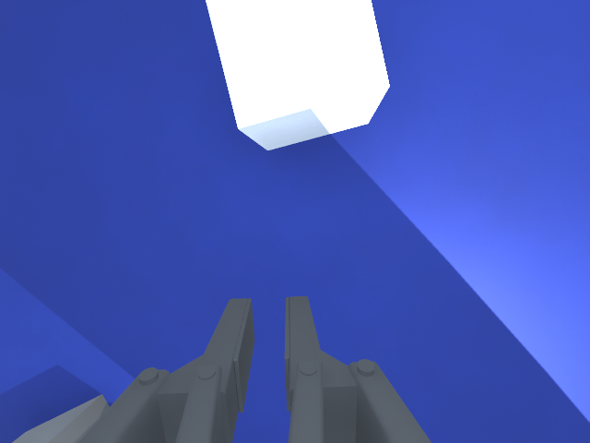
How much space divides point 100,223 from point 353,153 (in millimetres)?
130

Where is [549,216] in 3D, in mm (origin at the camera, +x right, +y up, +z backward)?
(110, 2, -129)

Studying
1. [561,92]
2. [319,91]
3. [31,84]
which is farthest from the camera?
[31,84]

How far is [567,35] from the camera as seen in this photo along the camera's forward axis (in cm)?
12.3

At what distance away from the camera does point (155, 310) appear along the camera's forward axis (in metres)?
0.153

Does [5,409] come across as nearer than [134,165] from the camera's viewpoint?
No

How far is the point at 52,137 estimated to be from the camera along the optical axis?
0.151 metres

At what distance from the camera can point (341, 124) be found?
0.400 ft

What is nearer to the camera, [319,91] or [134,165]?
[319,91]

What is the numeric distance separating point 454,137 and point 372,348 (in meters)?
0.103

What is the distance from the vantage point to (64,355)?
0.529 feet

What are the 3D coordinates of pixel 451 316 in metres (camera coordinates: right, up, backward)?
(0.072, -0.043, -0.138)

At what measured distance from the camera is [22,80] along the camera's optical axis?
150mm

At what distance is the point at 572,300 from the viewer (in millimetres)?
131

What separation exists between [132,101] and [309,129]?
3.58 inches

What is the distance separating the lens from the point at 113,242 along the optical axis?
15.2 centimetres

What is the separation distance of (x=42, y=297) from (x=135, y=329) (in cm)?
5.4
